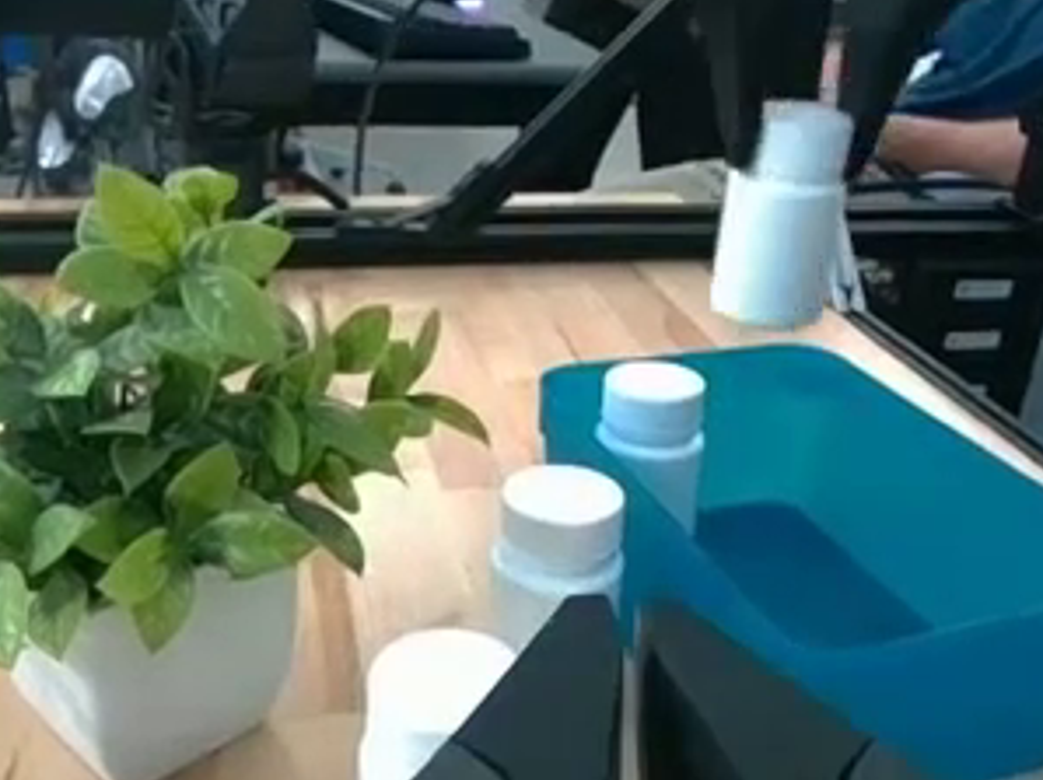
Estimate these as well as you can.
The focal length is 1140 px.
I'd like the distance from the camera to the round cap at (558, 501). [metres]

Estimated at 0.326 metres.

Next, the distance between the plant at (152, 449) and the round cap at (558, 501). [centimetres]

Straight line: 12.0 centimetres.

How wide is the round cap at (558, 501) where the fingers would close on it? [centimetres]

3.4 centimetres or so.

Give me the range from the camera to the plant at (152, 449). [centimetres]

25.0 centimetres.

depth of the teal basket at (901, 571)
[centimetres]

Roughly 43.6 centimetres from the viewpoint.

